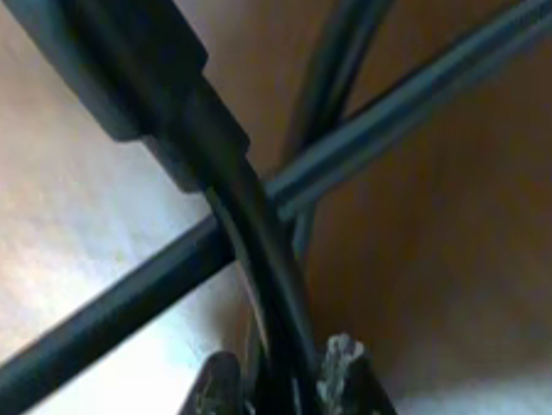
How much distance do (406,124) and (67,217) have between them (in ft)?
0.144

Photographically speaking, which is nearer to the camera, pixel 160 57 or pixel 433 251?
pixel 160 57

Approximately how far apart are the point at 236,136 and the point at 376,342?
3.4 centimetres

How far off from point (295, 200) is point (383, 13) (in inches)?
0.84

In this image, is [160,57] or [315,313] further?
[315,313]

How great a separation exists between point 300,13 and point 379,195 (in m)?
0.022

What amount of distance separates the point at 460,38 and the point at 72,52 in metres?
0.039

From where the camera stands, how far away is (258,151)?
3.57 inches

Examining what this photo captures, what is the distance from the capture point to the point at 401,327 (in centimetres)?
9.4

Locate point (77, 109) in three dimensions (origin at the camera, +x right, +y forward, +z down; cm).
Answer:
(-2.4, 9.4, -1.2)

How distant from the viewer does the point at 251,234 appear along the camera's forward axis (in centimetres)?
8.0

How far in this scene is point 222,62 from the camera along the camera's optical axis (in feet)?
0.289

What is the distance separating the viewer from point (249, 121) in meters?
0.090

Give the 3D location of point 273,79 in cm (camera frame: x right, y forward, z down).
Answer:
(0.0, 8.7, -1.4)

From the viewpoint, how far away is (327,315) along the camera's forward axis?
9.6 centimetres

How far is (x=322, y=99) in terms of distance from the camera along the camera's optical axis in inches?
3.31

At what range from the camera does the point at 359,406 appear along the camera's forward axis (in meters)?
0.074

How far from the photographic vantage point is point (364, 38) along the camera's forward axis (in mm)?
82

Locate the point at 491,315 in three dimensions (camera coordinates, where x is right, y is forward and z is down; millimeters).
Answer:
(24, 91, 12)
